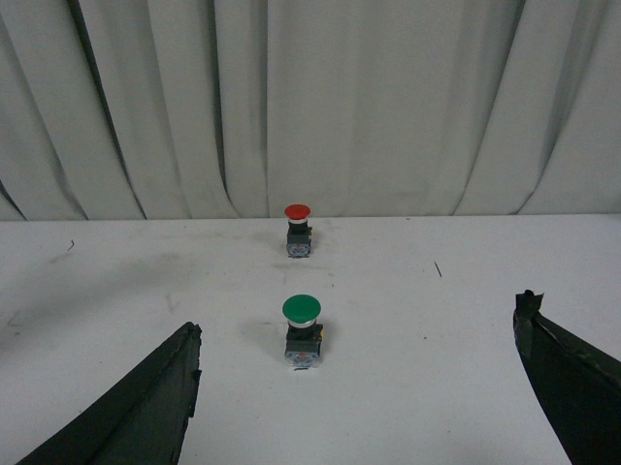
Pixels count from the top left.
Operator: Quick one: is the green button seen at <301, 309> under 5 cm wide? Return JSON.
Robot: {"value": true}
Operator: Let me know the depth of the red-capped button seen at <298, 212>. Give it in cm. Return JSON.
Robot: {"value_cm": 56.4}
